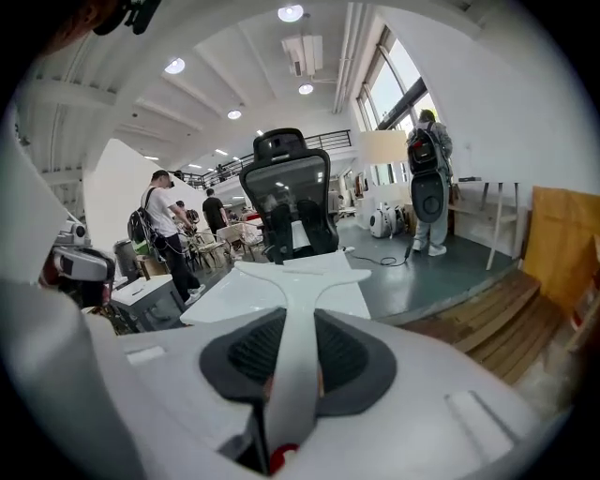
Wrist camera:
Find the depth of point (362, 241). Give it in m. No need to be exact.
2.1 meters
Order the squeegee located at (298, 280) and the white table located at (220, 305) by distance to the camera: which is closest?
The squeegee
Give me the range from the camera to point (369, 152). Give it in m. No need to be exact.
2.3 meters
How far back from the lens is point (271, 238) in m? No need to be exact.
0.6 meters
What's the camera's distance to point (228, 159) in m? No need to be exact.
5.8 meters
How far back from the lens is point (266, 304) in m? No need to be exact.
0.4 meters
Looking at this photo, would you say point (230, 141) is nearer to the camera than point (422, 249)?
No
